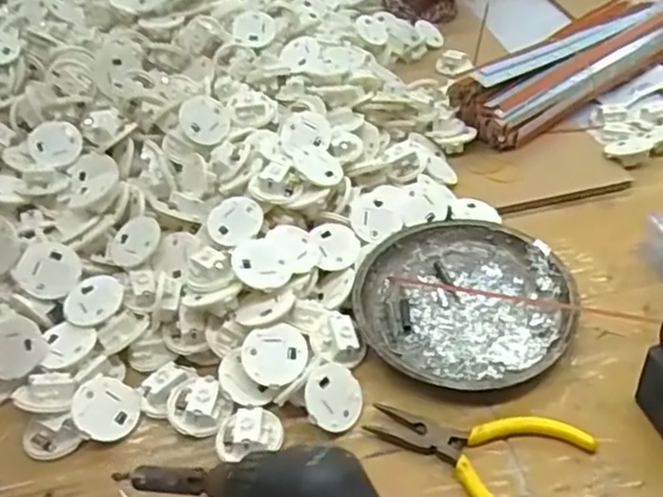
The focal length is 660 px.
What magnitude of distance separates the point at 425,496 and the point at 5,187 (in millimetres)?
373

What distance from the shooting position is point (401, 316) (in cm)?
44.2

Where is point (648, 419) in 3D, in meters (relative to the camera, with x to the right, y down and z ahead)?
(0.181, 0.098, 0.366)

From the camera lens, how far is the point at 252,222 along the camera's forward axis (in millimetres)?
462

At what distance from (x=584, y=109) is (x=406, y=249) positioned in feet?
0.88

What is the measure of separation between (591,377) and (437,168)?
221mm

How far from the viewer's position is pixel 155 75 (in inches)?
21.99

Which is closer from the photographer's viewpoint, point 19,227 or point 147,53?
point 19,227

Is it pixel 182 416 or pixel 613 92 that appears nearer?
pixel 182 416

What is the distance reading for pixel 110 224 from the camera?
491mm

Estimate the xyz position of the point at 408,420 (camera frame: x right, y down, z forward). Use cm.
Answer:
(4.5, 10.0, 38.3)

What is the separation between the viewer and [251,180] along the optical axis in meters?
0.47

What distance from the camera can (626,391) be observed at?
0.38 m

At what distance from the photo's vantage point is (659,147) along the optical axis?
54.8 centimetres

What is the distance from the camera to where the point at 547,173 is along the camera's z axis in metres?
0.55

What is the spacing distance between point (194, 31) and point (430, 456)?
393 mm

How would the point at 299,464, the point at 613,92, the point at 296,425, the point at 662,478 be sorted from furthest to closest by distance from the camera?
the point at 613,92 > the point at 296,425 > the point at 662,478 > the point at 299,464

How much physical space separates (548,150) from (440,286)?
0.20 metres

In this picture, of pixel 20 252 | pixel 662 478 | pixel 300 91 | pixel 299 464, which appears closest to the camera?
pixel 299 464

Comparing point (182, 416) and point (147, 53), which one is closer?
point (182, 416)

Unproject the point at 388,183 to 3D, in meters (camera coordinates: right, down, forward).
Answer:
(0.045, -0.052, 0.522)

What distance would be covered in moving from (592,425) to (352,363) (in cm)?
14.8

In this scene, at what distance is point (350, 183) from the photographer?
0.51 meters
